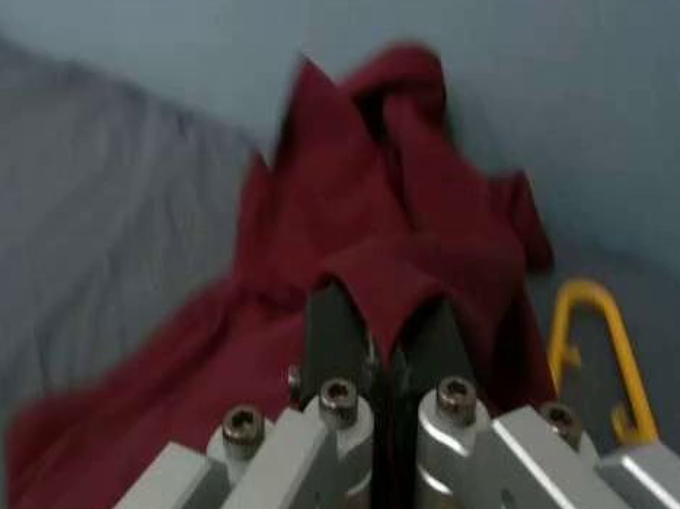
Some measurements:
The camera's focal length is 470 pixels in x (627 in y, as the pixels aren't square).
depth of the spot at pixel (583,293)
Answer in cm.
=> 44.6 cm
What is the distance between the camera and the spot at pixel (663,275)? Answer in cm.
=> 49.3 cm
Is distance camera to the spot at pixel (389,31) smaller than 100 cm?
=> yes
What depth does the camera see the spot at pixel (386,9) at? Answer in cm.
=> 50.2 cm
Let me know the depth of the spot at pixel (619,342). Answer in cm.
=> 40.7 cm
